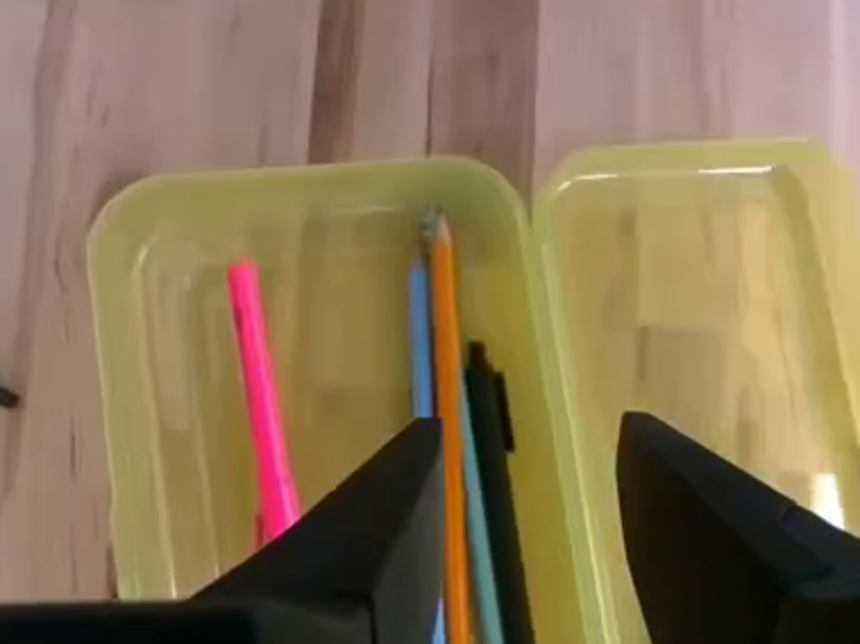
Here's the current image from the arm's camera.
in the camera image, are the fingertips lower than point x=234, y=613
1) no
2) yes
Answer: 1
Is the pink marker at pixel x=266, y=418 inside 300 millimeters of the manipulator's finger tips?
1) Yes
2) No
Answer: 1
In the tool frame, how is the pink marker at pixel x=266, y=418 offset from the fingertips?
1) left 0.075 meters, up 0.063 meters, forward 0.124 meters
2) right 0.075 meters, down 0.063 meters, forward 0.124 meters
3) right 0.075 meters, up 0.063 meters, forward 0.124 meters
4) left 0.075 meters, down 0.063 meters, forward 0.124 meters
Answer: 4
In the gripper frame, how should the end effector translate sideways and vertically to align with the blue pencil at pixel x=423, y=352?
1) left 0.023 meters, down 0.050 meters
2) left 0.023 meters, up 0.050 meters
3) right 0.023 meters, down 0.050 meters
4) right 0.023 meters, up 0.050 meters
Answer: 1
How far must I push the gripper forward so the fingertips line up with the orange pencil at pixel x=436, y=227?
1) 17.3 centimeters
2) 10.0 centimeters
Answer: 1
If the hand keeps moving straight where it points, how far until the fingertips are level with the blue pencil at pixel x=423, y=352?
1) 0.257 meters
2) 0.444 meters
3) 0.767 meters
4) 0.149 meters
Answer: 4
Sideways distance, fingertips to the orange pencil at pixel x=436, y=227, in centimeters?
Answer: Left 1.9 centimeters.
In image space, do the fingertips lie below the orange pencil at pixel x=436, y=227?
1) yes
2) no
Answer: 1
